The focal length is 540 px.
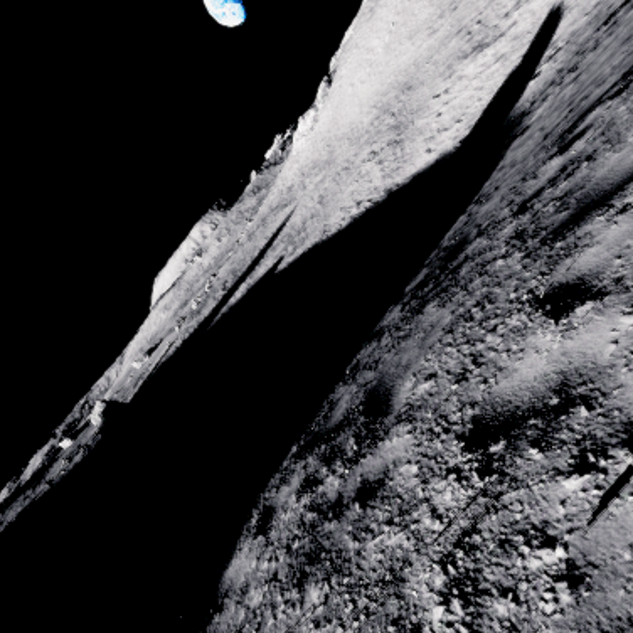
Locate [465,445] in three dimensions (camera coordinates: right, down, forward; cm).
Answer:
(94, 80, 323)

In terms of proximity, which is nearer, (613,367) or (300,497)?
(613,367)

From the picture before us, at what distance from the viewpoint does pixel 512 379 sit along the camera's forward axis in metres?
3.27

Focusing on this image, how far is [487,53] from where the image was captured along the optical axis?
35.8 meters

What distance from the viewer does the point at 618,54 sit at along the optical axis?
9099 mm

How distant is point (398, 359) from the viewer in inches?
239

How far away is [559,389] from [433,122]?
39.0 m

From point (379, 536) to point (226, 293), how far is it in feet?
242

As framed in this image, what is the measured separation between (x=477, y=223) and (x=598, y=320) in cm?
626

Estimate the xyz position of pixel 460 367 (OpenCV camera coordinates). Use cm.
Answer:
(114, 41, 413)

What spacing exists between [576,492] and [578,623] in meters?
0.56

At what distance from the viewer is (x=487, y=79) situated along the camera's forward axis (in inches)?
1306

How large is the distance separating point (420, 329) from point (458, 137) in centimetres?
2824

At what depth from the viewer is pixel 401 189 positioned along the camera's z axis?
3596cm

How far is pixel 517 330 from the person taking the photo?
12.1 ft

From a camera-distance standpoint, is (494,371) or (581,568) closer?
(581,568)

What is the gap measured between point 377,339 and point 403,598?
6082 mm

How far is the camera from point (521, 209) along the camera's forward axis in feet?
21.0

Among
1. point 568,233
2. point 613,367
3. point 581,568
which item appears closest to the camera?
point 581,568

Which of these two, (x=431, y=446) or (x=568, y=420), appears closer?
(x=568, y=420)

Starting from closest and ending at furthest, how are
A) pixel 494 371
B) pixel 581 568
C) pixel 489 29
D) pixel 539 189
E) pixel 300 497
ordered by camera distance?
pixel 581 568 < pixel 494 371 < pixel 300 497 < pixel 539 189 < pixel 489 29

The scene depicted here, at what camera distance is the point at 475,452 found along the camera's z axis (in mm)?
3069

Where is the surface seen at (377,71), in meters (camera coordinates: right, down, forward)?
(7.85, -29.47, 67.37)
